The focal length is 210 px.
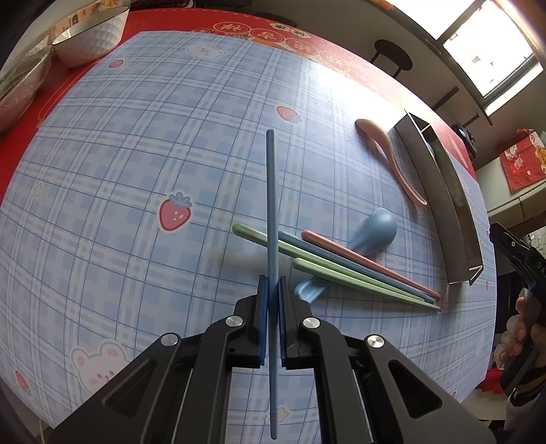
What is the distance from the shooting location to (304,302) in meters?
0.097

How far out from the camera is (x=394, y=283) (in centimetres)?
16.7

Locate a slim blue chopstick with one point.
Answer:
(270, 205)

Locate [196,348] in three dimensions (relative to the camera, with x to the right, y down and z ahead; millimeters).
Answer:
(-29, 47, 67)

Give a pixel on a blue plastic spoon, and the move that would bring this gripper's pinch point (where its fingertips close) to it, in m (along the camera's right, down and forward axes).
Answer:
(375,231), offset (0.094, -0.031, 0.042)

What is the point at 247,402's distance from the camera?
0.114 metres

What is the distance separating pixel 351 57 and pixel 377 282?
1.666 feet

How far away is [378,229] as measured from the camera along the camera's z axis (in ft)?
0.570

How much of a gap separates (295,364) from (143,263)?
117 mm

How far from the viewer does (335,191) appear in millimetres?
191

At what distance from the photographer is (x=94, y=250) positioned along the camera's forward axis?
114 mm

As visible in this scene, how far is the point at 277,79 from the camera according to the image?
226 mm

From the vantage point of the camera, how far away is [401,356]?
0.178ft

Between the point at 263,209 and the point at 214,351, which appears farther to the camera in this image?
the point at 263,209

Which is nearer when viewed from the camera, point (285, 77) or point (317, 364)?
point (317, 364)

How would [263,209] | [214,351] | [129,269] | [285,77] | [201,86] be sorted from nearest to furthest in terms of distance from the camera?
[214,351], [129,269], [263,209], [201,86], [285,77]

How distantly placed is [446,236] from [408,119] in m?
0.188

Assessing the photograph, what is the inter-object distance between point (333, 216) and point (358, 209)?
0.034m

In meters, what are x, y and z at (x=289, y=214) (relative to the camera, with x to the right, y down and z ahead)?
(0.015, -0.011, 0.169)
